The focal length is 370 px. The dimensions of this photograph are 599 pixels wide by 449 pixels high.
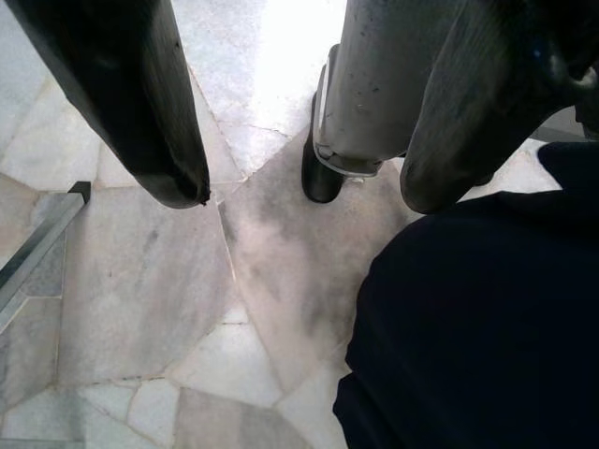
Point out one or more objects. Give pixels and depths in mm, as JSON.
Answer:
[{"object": "marble floor", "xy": [140, 308], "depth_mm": 608}]

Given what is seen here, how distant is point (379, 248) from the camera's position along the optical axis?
631 mm

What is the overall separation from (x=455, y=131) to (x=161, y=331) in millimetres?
623

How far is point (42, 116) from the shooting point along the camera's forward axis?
1.934 ft

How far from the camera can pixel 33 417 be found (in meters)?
0.599

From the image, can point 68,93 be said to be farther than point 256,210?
No

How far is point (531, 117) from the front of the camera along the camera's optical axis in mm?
65

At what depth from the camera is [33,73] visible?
58.9 centimetres

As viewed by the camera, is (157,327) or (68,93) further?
(157,327)

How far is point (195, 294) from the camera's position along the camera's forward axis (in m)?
0.613

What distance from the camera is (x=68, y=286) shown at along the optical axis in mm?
599

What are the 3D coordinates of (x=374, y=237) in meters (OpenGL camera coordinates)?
(0.128, -0.009, -0.630)

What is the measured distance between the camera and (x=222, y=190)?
24.16 inches

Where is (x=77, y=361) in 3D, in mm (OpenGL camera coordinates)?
(-359, -211, -602)

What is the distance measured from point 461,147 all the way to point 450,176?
1.1 cm

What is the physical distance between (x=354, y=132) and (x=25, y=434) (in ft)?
2.349

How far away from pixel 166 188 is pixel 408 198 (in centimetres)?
6.3
